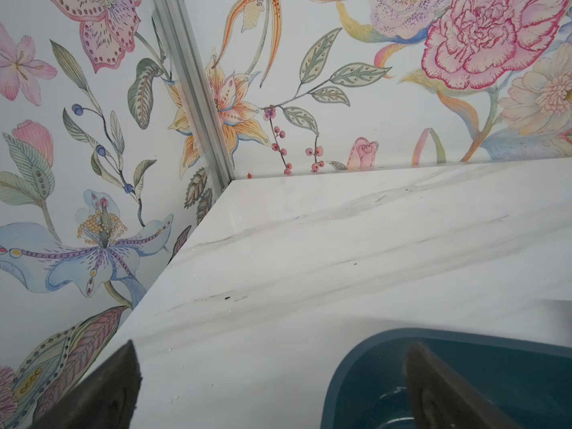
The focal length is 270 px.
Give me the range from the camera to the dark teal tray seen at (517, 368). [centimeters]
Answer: ~14.5 cm
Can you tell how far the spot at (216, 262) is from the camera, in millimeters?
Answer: ~339 mm
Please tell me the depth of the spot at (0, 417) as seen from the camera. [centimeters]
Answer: ~23.3 cm
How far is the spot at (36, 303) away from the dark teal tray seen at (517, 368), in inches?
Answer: ~15.1 in
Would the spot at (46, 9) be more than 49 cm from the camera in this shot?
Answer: no
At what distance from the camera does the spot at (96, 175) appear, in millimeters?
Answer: ~320 mm
